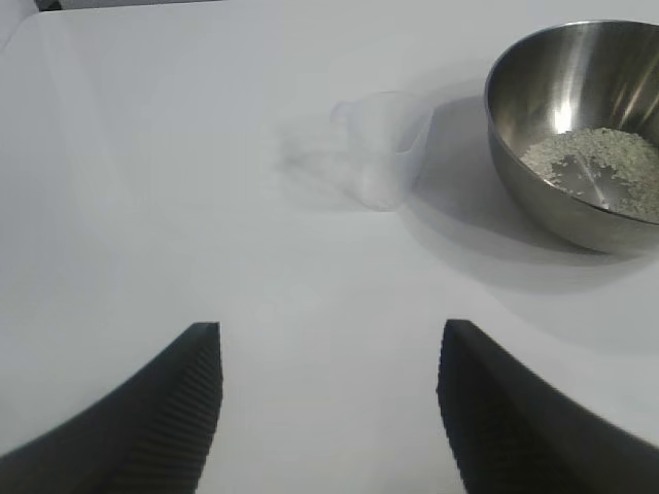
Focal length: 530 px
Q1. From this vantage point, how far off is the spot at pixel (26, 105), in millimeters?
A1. Approx. 537 millimeters

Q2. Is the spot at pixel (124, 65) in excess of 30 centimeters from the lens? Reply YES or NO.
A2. YES

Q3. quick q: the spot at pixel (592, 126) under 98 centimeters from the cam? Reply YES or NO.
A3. YES

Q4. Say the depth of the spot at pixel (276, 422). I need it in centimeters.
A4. Approx. 35.8 centimeters

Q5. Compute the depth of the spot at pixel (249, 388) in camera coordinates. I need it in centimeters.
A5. Approx. 37.0 centimeters

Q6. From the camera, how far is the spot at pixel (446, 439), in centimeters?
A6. Approx. 34.5 centimeters

